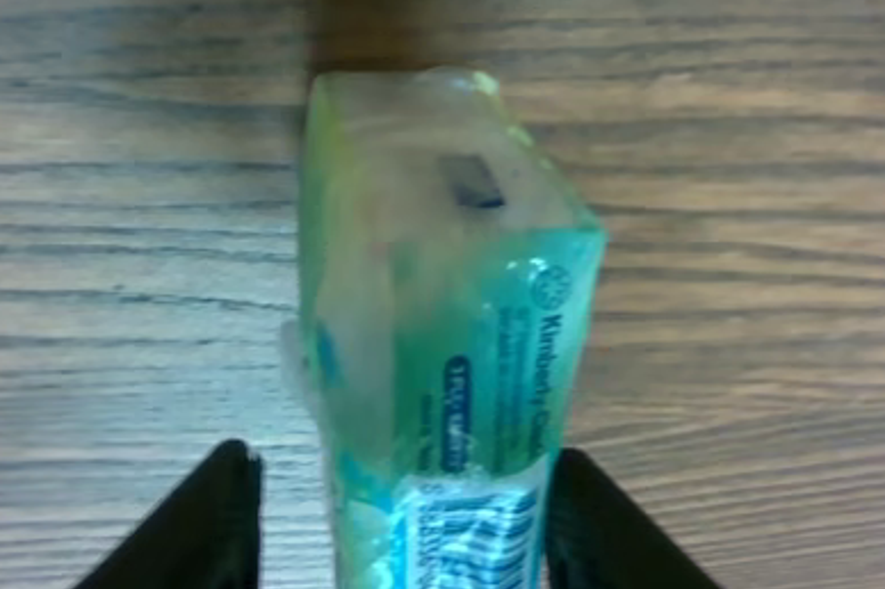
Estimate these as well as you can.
[request] What left/right and up/down correction puts the small teal packet dead ahead of the jaws? (Unit: cm) Number only. Positive means right and down.
[reply] 0.2, -2.0
[request] Looking at this photo, what's the depth of the small teal packet? (Unit: cm) Number only.
[reply] 7.1
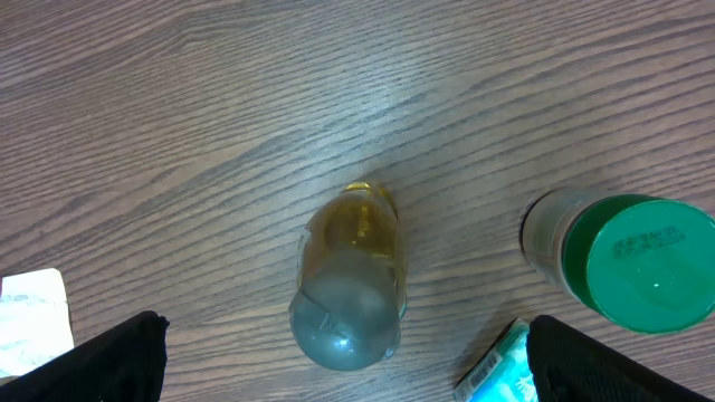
[request] What left/right and up/down correction puts the small teal packet dead ahead of the jaws? (Unit: cm) Number only. Positive means right and down.
[reply] 9.5, 13.8
[request] Looking at this photo, what's the depth of the small teal packet? (Unit: cm) Number only.
[reply] 23.8
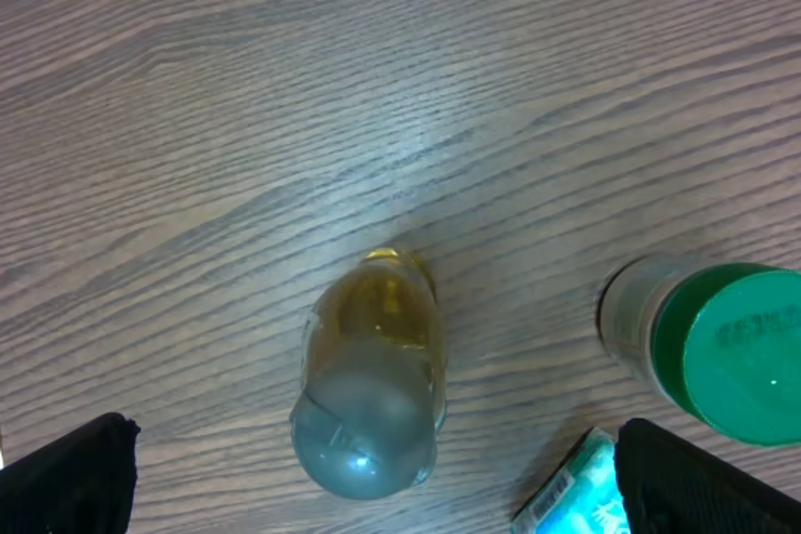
[request] What left/right and up/down correction puts the small teal packet dead ahead of the jaws? (Unit: cm) Number only. Count right and down as positive.
[reply] 9.5, 13.8
[request] Looking at this photo, what's the depth of the small teal packet? (Unit: cm) Number only.
[reply] 23.9
